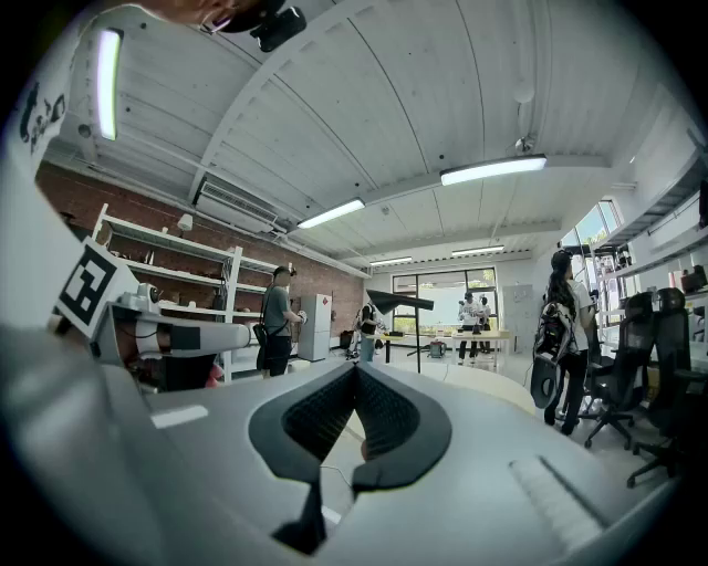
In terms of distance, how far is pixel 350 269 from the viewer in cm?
463.6

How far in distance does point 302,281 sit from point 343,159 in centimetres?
258.5

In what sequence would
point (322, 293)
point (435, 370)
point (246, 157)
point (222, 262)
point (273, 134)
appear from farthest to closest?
point (322, 293), point (222, 262), point (246, 157), point (273, 134), point (435, 370)

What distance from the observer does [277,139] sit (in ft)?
4.09

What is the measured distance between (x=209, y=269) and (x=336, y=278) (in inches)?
118.19

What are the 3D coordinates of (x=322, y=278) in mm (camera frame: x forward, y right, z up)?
(4062, -858, 95)

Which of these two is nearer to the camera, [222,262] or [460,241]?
[222,262]

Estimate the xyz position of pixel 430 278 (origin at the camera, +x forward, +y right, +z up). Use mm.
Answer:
(4767, 2201, 115)

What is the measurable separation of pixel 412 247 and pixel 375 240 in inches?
30.92

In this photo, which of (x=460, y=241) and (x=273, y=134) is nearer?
(x=273, y=134)

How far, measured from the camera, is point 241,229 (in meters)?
2.40

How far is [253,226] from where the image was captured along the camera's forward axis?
236.2 centimetres

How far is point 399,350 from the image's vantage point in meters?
4.09

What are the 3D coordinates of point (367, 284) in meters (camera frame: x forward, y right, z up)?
(5.597, 0.355, -0.094)

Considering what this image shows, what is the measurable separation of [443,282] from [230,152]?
17.311 feet

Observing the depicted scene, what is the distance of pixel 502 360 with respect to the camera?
2581 millimetres

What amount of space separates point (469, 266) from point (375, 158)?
4070mm

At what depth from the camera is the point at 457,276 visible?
437.2 centimetres

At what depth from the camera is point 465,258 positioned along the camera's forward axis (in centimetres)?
411.5

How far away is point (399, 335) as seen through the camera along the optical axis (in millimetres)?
2539

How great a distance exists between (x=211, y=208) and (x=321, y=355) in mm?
3083

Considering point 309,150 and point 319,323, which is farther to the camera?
point 319,323

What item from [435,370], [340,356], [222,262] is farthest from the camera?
[340,356]
